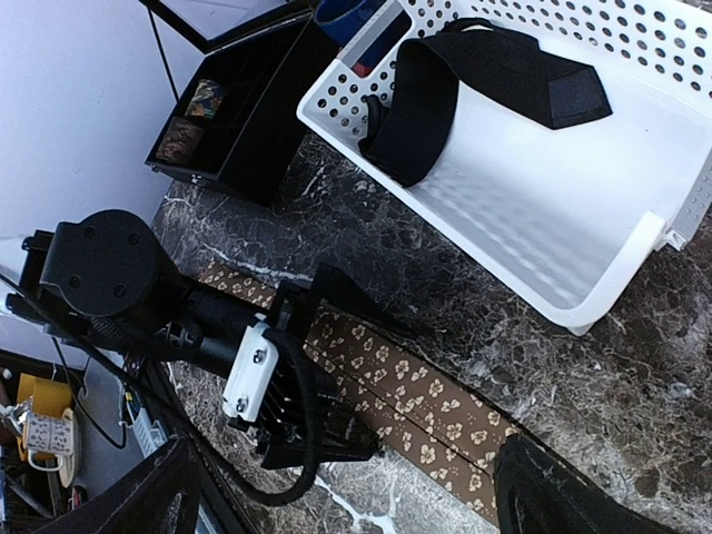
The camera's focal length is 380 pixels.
<question>What planar nudge makes the fingers point straight at the blue cup located at (339, 19)?</question>
<answer>left: 7 mm / up: 168 mm</answer>
<question>How much should the claw move across and up or down to aim at the white basket located at (564, 210)?</question>
<answer>right: 146 mm / up: 25 mm</answer>
<question>For alignment with the brown floral cloth located at (436, 423), is a rightward move of the end effector required? True or false?</question>
<answer>true</answer>
<question>find the forward offset of the brown floral cloth located at (436, 423) from the fingertips along the gripper's pointing direction</question>
<answer>103 mm</answer>
